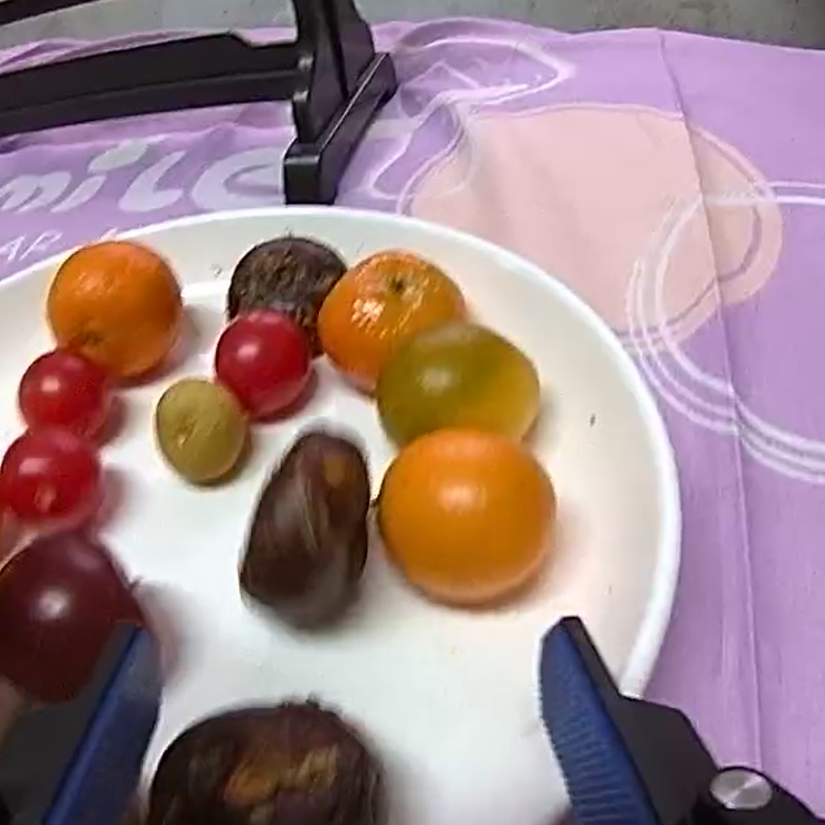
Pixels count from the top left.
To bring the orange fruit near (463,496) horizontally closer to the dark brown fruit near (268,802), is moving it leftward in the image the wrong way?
no

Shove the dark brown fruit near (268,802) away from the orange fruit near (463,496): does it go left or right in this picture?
left

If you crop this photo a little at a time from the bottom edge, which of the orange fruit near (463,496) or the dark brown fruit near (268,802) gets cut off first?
the dark brown fruit

